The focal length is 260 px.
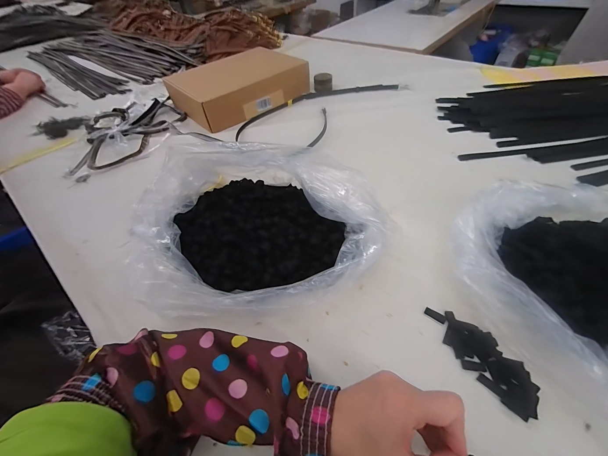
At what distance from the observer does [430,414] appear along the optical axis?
0.183 meters

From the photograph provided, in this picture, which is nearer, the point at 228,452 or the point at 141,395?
the point at 141,395

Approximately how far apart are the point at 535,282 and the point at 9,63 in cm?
253.2

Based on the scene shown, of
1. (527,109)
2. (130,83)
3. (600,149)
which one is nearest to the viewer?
(600,149)

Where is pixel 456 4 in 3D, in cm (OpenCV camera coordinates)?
(87.8, -129.1, 149.8)

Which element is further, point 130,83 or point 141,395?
point 130,83

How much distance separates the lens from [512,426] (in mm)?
269

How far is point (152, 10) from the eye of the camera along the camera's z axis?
4.460 feet

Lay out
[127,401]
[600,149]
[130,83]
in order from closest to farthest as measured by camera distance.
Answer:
[127,401], [600,149], [130,83]

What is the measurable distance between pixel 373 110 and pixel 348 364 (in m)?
0.642

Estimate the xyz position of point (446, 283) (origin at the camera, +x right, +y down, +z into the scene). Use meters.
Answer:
(0.192, 0.075, 0.350)

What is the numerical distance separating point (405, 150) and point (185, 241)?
502 millimetres

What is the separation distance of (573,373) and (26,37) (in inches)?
103.23

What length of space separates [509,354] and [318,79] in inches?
33.09

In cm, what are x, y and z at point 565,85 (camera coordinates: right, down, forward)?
(73.0, -39.8, 72.3)

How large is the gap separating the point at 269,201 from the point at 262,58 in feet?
2.299

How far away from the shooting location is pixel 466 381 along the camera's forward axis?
297 millimetres

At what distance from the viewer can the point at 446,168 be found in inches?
21.30

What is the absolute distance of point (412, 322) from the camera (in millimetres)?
344

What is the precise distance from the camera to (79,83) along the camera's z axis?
102.0 cm

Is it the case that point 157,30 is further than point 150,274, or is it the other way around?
point 157,30

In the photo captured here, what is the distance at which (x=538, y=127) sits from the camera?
0.600 m

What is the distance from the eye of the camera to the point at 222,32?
1.085 meters
